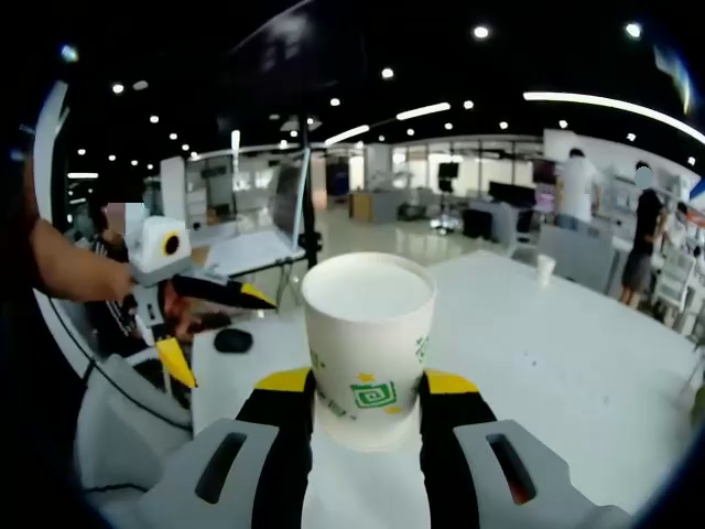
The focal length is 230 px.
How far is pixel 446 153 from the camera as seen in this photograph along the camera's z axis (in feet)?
15.728

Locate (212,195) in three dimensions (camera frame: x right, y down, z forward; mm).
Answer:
(-3797, -1809, 4741)

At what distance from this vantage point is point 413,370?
0.088 metres

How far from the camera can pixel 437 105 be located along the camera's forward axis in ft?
10.766

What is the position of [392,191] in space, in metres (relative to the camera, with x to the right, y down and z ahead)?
(0.628, -1.676, 4.889)

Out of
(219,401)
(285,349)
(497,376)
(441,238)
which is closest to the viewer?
(219,401)

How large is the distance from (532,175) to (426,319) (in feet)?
9.984

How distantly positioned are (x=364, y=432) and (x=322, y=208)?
5.944 meters

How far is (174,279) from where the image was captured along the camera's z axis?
21.1 centimetres

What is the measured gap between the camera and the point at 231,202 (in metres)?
4.964

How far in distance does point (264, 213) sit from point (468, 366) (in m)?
5.095

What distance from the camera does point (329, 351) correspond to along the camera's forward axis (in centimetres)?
8.2

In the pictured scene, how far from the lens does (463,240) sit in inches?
158.61

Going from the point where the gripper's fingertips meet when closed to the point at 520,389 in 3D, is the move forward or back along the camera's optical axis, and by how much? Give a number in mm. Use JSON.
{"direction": "forward", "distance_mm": 174}

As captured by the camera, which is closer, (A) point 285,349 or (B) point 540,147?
(A) point 285,349

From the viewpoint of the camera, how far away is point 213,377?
1.131 feet

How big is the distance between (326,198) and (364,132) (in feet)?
6.386

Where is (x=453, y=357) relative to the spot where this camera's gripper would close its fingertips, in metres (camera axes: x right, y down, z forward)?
(0.163, 0.120, 0.281)

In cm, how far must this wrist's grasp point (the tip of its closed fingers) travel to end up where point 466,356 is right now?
35.8

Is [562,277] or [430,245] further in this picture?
[430,245]

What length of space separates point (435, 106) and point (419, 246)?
262.6cm

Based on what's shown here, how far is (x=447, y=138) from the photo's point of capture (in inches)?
183.34

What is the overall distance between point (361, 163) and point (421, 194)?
1666 millimetres

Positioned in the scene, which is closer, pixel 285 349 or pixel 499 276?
pixel 285 349

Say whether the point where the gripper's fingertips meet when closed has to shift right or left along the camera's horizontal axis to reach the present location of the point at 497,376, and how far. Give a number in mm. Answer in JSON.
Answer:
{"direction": "right", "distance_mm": 234}

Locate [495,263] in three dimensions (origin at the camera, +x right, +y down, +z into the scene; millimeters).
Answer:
(552, -17, 874)

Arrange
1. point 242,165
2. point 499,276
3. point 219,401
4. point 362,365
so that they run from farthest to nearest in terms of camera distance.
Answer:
point 242,165 > point 499,276 > point 219,401 > point 362,365
